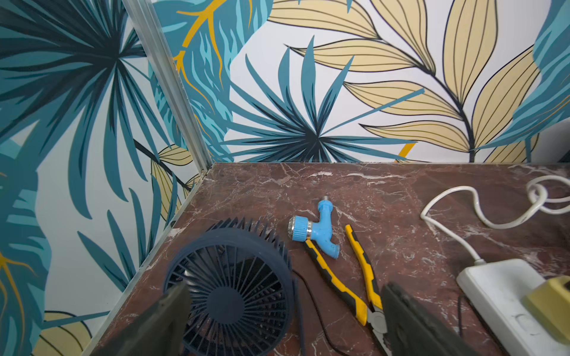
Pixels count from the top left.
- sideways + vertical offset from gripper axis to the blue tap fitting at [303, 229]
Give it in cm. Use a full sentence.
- Aligning the claw with the blue tap fitting at [303, 229] in the tool frame takes 3.1 cm right and 12.3 cm down.
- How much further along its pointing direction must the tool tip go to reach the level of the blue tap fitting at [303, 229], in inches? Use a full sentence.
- The forward distance from the fingertips along the gripper's pointing direction to the blue tap fitting at [303, 229] is 7.3 in.
